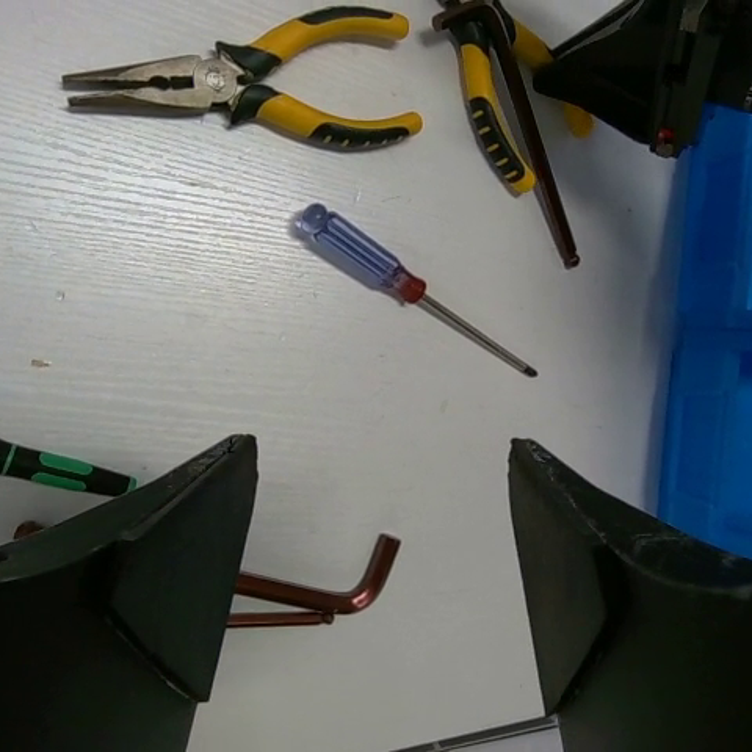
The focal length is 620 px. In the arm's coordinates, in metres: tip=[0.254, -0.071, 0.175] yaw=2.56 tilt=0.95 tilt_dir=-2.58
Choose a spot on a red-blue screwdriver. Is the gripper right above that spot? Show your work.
Red-blue screwdriver: pixel (370, 265)
Where the gripper would land: (219, 403)
Gap right in the image ≈ 0.073 m
Gap up in the image ≈ 0.068 m
Image right, in the arm's axes = (cos(yaw), sin(yaw)) = (cos(2.56), sin(2.56)) = (-0.836, 0.549)
Image up, in the arm's axes = (-sin(yaw), cos(yaw)) = (-0.549, -0.836)
Move = gap right * image right + gap up * image up = 0.073 * (-0.836, 0.549) + 0.068 * (-0.549, -0.836) = (-0.098, -0.017) m
Goal = tip + move = (0.254, -0.071) + (-0.098, -0.017) = (0.156, -0.088) m
Distance to move = sqrt((-0.098)^2 + (-0.017)^2) = 0.099 m
Lined up (within 0.02 m)? 0.099 >= 0.02, so no
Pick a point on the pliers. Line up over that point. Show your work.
Pliers: pixel (188, 85)
Where the gripper would land: (219, 403)
Gap right in the image ≈ -0.015 m
Gap up in the image ≈ 0.140 m
Image right, in the arm's axes = (cos(yaw), sin(yaw)) = (cos(2.56), sin(2.56)) = (-0.836, 0.549)
Image up, in the arm's axes = (-sin(yaw), cos(yaw)) = (-0.549, -0.836)
Move = gap right * image right + gap up * image up = -0.015 * (-0.836, 0.549) + 0.140 * (-0.549, -0.836) = (-0.064, -0.125) m
Goal = tip + move = (0.254, -0.071) + (-0.064, -0.125) = (0.190, -0.196) m
Distance to move = sqrt((-0.064)^2 + (-0.125)^2) = 0.140 m
Lined up to begin with (within 0.02 m)? 0.140 >= 0.02, so no
